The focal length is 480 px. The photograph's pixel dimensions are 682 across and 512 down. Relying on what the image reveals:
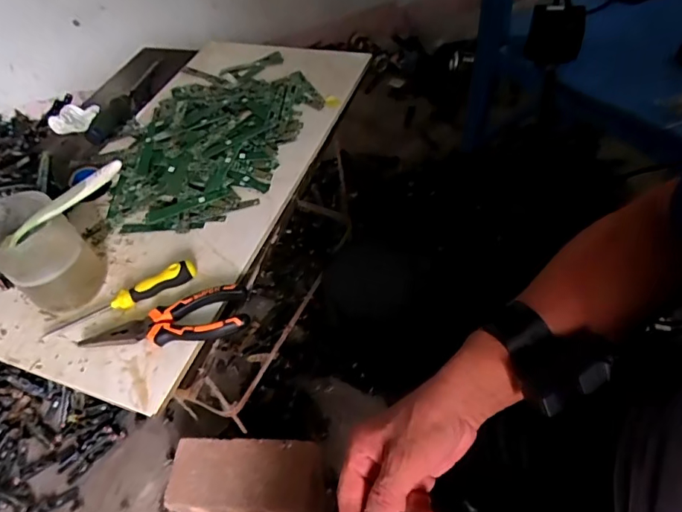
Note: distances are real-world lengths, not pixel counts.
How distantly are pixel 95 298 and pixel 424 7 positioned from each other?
39.05 inches

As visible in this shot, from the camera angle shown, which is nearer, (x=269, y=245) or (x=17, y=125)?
(x=269, y=245)

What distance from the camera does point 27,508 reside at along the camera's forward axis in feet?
2.517

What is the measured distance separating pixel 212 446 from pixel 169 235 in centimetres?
36.8

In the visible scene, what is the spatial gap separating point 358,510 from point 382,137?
0.932 m

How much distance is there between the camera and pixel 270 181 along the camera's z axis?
574 mm

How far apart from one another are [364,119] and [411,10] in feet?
0.886

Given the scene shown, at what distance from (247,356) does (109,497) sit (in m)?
0.309

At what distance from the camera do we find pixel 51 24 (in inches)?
46.14

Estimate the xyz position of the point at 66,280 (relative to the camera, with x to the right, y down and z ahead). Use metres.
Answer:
(-0.261, 0.023, 0.456)

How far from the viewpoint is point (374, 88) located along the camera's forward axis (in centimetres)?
122.0

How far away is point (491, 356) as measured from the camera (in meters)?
0.362

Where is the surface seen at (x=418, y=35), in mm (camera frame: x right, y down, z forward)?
(196, -562, 1220)

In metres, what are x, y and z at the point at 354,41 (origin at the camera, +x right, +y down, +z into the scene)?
(0.033, -0.549, 1.224)

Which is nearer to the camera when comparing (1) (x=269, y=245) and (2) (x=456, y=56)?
(1) (x=269, y=245)

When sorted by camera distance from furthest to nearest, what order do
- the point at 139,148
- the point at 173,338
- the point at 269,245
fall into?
1. the point at 139,148
2. the point at 269,245
3. the point at 173,338

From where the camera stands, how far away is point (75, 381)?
0.430 metres

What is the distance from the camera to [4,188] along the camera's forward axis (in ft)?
1.833

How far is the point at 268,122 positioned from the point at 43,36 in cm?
93.8

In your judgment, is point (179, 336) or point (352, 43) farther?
point (352, 43)

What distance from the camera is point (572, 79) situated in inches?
24.79

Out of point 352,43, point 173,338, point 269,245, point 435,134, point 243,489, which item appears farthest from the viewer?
point 352,43

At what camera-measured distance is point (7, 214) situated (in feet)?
1.460
